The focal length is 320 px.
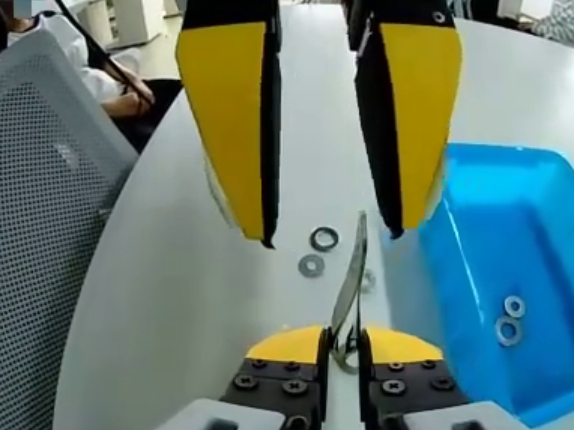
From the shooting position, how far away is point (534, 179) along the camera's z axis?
0.183 metres

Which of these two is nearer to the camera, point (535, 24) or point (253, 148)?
point (253, 148)

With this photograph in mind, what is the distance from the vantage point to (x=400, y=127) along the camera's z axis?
0.200 feet

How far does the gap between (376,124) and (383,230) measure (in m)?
0.146

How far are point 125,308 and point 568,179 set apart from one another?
31.2 cm

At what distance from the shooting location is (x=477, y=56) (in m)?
0.413

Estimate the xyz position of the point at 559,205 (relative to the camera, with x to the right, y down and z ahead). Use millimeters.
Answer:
(195, -2, 167)

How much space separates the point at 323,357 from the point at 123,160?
258 mm

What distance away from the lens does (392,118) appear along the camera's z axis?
0.200 feet

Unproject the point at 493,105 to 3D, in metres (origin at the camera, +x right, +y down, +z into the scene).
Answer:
(0.245, -0.130, 0.306)

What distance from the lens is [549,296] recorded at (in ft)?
0.494

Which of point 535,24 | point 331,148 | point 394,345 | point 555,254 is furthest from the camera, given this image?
point 535,24

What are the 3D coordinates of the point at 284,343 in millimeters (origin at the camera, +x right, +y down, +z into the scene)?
(-2, 42, 99)

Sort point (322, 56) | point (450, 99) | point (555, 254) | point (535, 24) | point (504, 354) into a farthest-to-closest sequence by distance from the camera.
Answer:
1. point (535, 24)
2. point (322, 56)
3. point (555, 254)
4. point (504, 354)
5. point (450, 99)

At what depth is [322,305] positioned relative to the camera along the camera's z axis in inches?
6.86

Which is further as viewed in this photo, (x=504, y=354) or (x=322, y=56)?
(x=322, y=56)

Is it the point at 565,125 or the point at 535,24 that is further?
the point at 535,24

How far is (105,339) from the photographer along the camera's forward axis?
0.164m

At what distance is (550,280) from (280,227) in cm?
19.2

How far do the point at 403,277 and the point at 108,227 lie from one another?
215 mm

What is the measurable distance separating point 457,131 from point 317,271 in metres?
0.207

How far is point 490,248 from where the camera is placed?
0.182m

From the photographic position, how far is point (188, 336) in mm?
166
